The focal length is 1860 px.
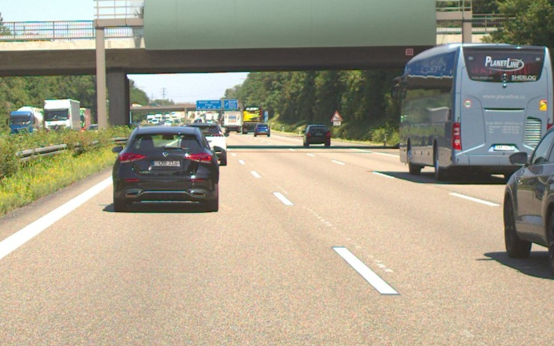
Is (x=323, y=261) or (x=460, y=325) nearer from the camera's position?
(x=460, y=325)

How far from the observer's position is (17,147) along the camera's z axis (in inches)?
1657

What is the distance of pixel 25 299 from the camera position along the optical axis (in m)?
15.8

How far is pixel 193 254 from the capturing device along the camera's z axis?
21.0 metres

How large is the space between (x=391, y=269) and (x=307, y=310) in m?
4.36

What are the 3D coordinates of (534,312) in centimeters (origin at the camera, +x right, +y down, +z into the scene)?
(208, 112, 1511)

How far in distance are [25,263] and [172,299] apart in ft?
13.2

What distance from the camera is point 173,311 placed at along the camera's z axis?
589 inches

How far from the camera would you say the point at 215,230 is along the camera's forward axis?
2589cm

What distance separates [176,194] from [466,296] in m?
13.0

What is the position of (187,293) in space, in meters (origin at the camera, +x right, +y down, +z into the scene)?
(-0.80, 1.06, 16.55)

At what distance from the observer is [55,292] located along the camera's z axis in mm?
16554

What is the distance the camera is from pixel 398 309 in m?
15.3

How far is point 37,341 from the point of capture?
1282 cm

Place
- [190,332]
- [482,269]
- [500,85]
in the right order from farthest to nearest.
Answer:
[500,85]
[482,269]
[190,332]

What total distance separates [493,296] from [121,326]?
13.4ft

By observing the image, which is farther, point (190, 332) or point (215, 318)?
point (215, 318)

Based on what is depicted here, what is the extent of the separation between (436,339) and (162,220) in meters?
15.5

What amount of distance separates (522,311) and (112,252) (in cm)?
740

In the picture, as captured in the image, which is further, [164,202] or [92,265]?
[164,202]

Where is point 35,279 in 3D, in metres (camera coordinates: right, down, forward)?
(-2.33, 1.02, 17.87)

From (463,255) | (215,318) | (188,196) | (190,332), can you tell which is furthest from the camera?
(188,196)

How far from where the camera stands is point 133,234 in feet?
83.1
